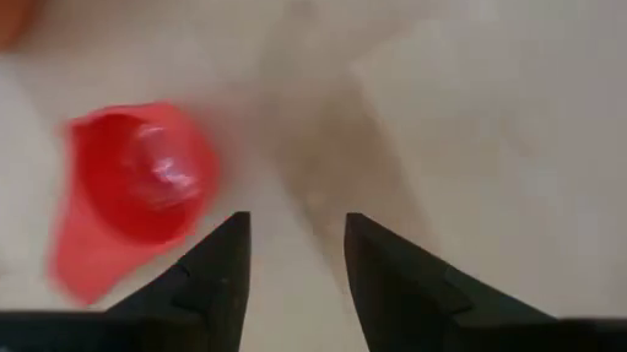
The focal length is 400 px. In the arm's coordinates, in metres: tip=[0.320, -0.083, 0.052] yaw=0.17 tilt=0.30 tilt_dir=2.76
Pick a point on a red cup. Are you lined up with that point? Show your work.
Red cup: pixel (135, 188)
Going straight down, the gripper lands at: (325, 176)
Gap right in the image ≈ -0.081 m
Gap up in the image ≈ -0.006 m
Image right, in the arm's axes = (cos(yaw), sin(yaw)) = (cos(0.17), sin(0.17)) = (0.986, 0.169)
Image up, in the arm's axes = (-sin(yaw), cos(yaw)) = (-0.169, 0.986)
Move = gap right · image right + gap up · image up = -0.081 · (0.986, 0.169) + (-0.006) · (-0.169, 0.986) = (-0.079, -0.020) m
Target = tip + move = (0.320, -0.083) + (-0.079, -0.020) = (0.241, -0.103) m
Length of the move = √((-0.079)² + (-0.020)²) = 0.081 m
Lined up (within 0.02 m)? 0.081 ≥ 0.02, so no
